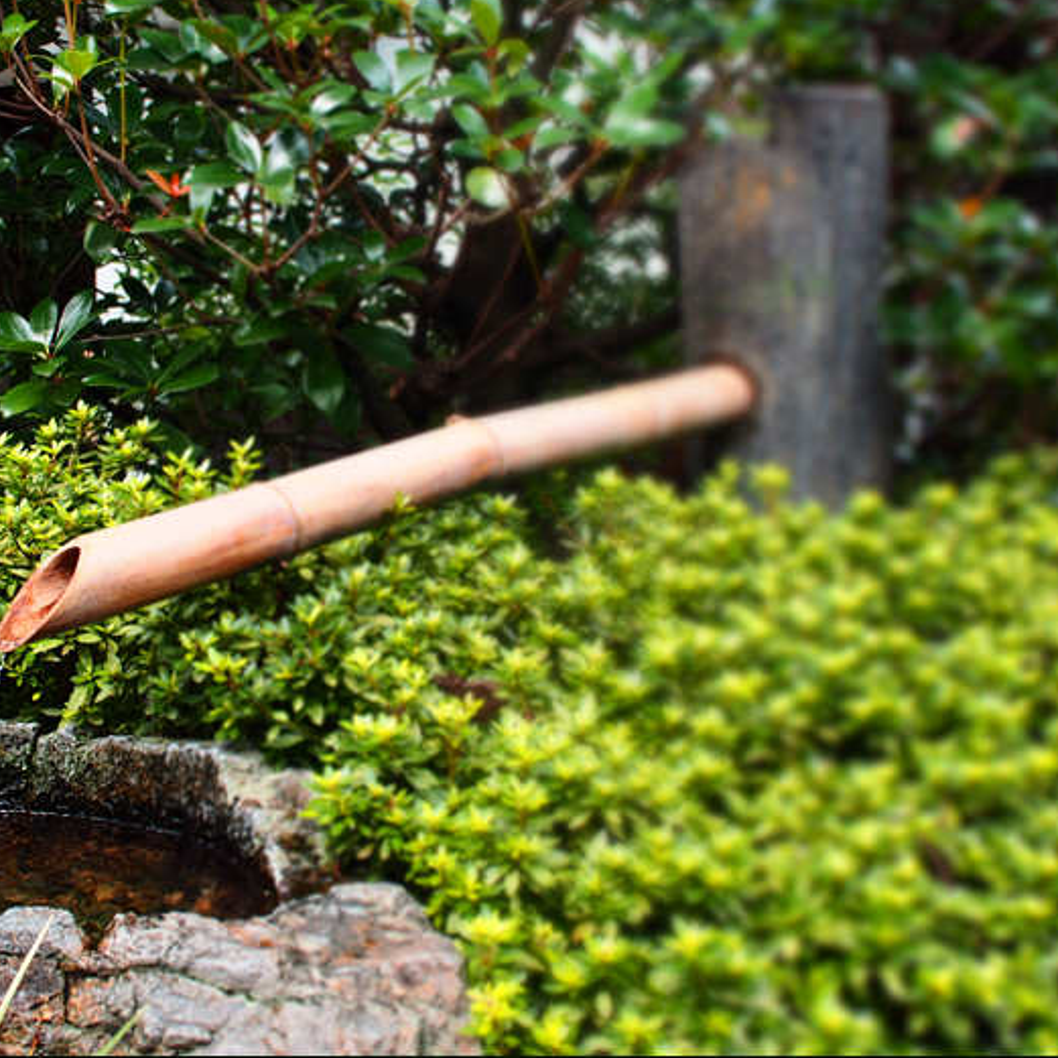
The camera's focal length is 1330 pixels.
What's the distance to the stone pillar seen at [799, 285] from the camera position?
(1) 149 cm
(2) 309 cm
1
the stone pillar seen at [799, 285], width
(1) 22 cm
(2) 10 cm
1
